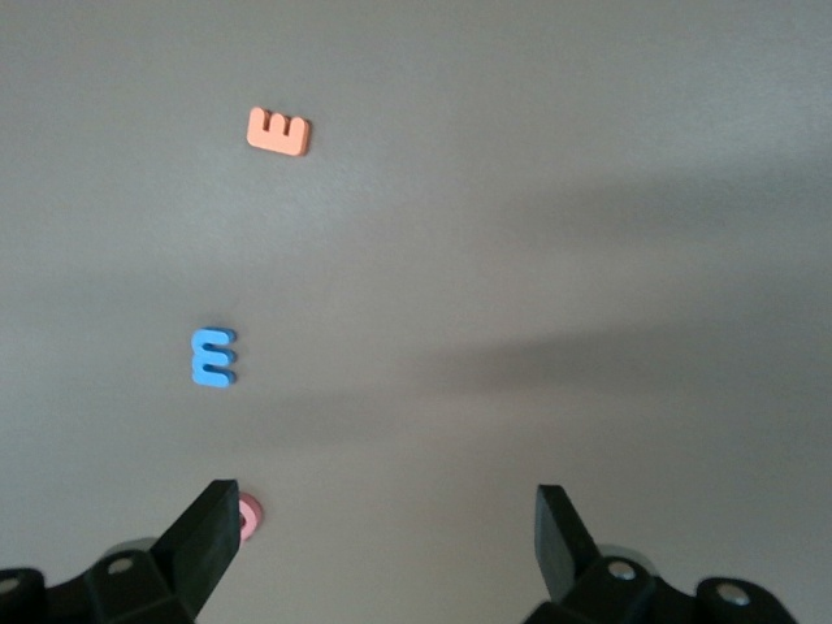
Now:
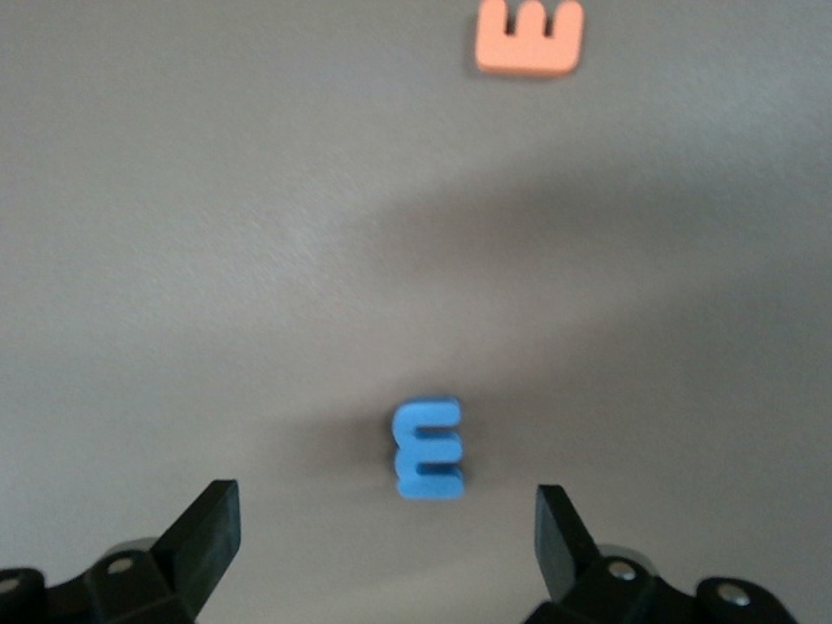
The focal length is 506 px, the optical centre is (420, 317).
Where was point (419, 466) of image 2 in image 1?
[205, 366]
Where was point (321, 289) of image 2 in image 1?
[160, 255]
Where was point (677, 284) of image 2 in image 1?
[355, 284]
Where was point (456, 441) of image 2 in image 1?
[226, 354]
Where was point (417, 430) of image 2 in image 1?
[205, 345]
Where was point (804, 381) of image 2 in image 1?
[422, 351]
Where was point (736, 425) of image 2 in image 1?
[384, 370]
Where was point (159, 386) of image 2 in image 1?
[63, 297]
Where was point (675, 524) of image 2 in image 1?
[349, 423]
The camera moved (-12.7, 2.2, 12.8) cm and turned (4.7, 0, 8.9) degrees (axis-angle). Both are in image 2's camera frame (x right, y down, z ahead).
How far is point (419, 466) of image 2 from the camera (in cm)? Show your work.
Same point in image 1: (205, 366)
Lens distortion: small
Corrected for the turn = (205, 366) rotated by (-4.7, 0, -8.9) degrees = (216, 442)
Shift in x = 216 - 419 = -203 px
Pixels from centre = 216 - 420 = -204 px
Depth = (focal length * move right - pixels from centre * move ahead) / shift = (506 * (-12.7) - (-204) * 12.8) / (-203) = (-6426.2 - (-2611.2)) / (-203) = -3815 / (-203) = 18.8 cm
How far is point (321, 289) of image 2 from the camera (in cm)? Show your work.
Same point in image 1: (160, 255)
Lens distortion: small
Corrected for the turn = (160, 255) rotated by (-4.7, 0, -8.9) degrees = (158, 337)
Shift in x = 158 - 321 = -163 px
Pixels from centre = 158 - 420 = -262 px
Depth = (focal length * move right - pixels from centre * move ahead) / shift = (506 * (-12.7) - (-262) * 12.8) / (-163) = (-6426.2 - (-3353.6)) / (-163) = -3072.6 / (-163) = 18.9 cm
